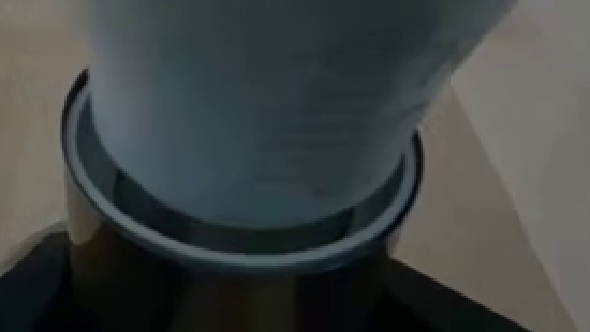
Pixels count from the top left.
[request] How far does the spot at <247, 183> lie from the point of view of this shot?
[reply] 6.4 cm
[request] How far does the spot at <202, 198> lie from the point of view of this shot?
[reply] 6.6 cm
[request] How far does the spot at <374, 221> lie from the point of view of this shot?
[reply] 7.3 cm
